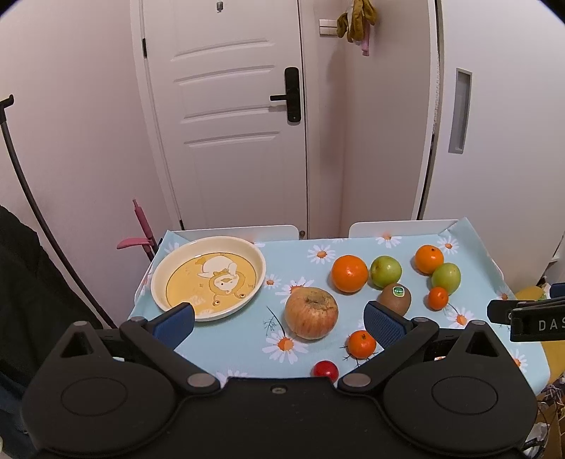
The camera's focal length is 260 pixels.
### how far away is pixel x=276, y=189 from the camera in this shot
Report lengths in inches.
55.8 inches

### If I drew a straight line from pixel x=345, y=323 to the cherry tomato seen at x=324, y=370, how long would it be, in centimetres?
10.0 centimetres

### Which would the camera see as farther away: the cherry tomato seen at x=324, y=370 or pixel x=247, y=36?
pixel x=247, y=36

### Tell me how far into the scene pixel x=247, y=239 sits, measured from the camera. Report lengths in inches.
21.1 inches

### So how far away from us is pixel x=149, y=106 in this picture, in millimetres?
1099 millimetres

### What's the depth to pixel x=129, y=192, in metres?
1.065 metres

